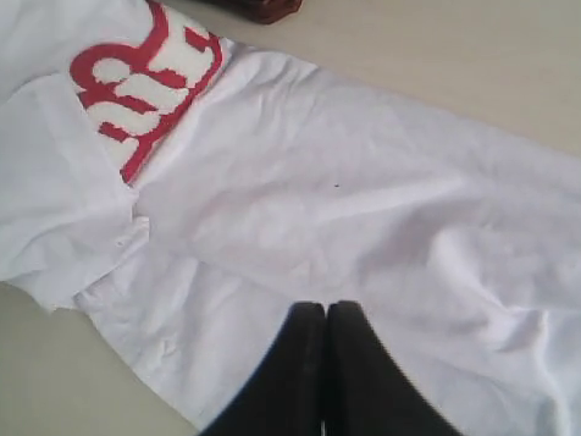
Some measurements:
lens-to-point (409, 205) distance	12.8 inches.
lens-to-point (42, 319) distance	16.1 inches.
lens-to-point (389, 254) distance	12.7 inches.
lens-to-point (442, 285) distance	12.2 inches.
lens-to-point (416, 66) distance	13.9 inches.
